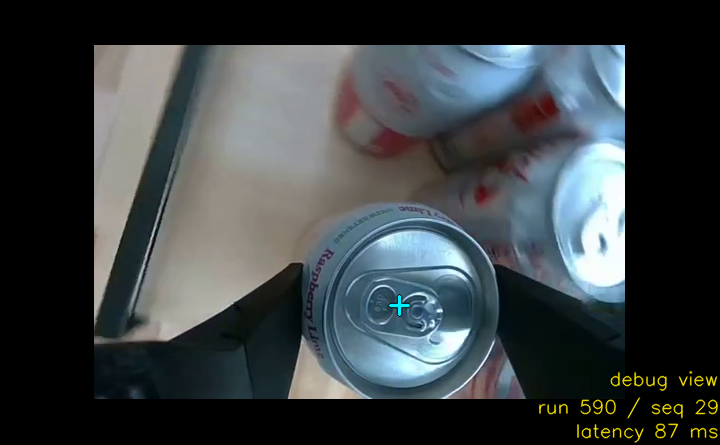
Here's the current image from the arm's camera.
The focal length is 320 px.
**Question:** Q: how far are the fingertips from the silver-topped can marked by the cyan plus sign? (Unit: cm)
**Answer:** Around 2 cm, I'd say.

